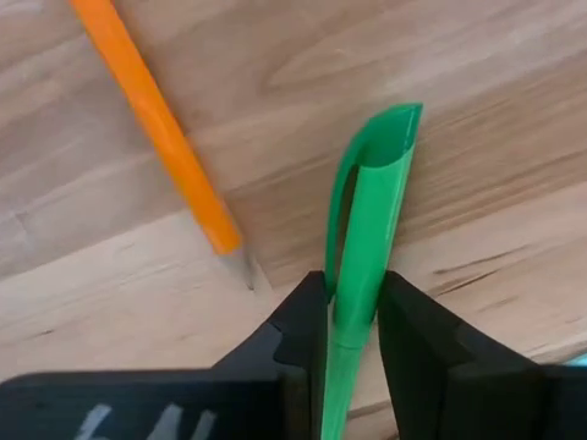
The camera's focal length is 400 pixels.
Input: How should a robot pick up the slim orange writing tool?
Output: Grip it gently across the middle of its body and avoid pressing on the pointed tip.
Input: How far away from the viewer does the orange pencil at <158, 122> sit? A rough figure will do.
Output: Around 92 mm.
Input: Estimate the camera's range to the spot at pixel <409, 391>. A rough figure will do.
Output: About 74 mm.
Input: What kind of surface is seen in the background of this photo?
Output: It is a light brown wooden surface with visible grain.
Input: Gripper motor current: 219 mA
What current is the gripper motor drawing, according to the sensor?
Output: 219 mA
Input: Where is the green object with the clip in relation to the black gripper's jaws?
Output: Between the jaws
